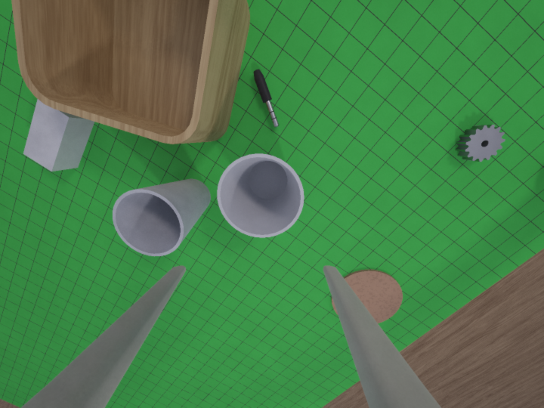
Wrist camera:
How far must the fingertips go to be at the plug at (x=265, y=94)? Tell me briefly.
7.8 inches.
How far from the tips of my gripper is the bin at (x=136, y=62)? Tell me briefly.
The gap is 10.9 inches.
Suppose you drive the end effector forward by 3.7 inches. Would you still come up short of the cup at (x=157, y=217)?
Yes.
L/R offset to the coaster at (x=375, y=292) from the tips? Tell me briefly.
About 6.5 inches to the right.
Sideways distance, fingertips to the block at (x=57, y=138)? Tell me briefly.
Best guess: 9.6 inches to the left.
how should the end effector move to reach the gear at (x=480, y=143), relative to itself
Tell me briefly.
Go 9.3 inches to the right, 2.0 inches up and 5.9 inches forward.
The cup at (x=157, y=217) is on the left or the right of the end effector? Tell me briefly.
Pretty sure it's left.
